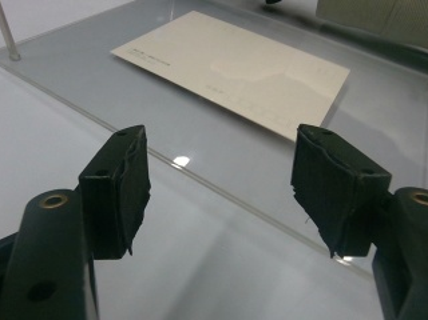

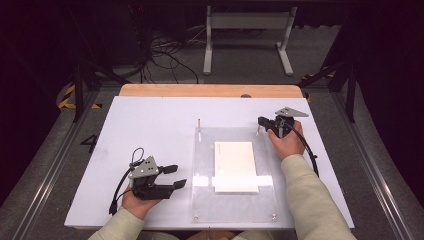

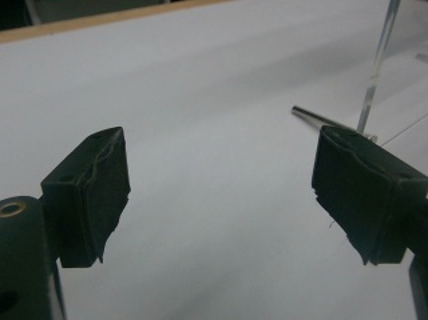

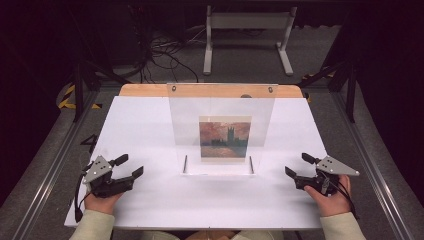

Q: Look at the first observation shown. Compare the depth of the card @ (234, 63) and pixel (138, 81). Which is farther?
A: the card @ (234, 63)
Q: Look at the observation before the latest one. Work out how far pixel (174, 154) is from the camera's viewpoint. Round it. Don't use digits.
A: eight inches
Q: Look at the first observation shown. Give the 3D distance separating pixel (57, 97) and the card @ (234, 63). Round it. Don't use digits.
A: six inches
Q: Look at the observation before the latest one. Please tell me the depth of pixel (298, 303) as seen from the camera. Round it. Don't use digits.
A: five inches
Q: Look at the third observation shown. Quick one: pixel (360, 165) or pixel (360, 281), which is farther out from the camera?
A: pixel (360, 281)
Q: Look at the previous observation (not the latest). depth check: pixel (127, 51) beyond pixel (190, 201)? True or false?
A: true
